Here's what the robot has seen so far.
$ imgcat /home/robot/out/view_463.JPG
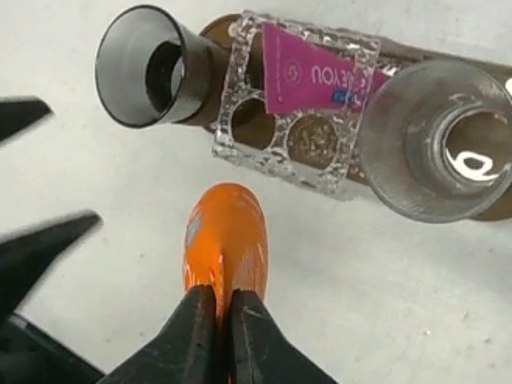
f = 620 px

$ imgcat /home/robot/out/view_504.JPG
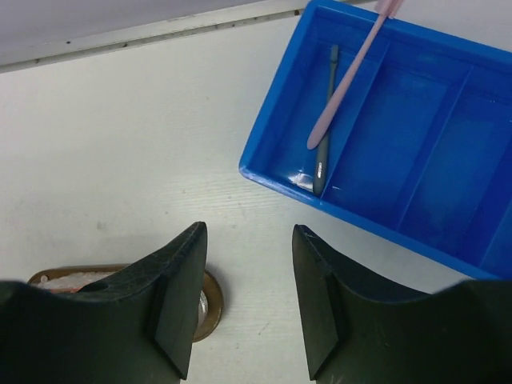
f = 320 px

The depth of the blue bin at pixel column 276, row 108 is 33.3 cm.
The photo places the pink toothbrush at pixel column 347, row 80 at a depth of 33.4 cm.
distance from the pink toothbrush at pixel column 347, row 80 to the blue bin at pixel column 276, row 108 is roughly 8.2 cm
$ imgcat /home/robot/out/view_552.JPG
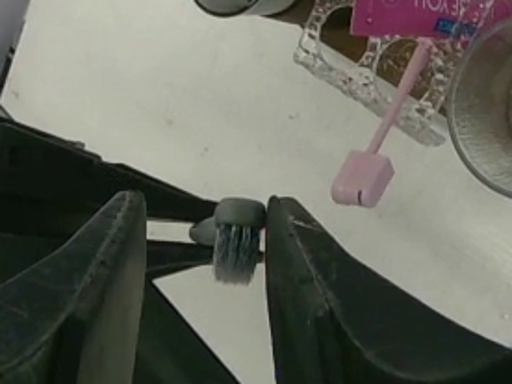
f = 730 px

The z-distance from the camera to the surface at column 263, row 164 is 59.9 cm.
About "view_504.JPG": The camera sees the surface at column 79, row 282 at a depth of 38.2 cm.
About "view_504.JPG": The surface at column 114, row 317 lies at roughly 5.1 cm from the camera.
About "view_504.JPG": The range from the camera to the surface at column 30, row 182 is 49.0 cm.
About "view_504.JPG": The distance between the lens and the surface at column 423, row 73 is 35.8 cm.
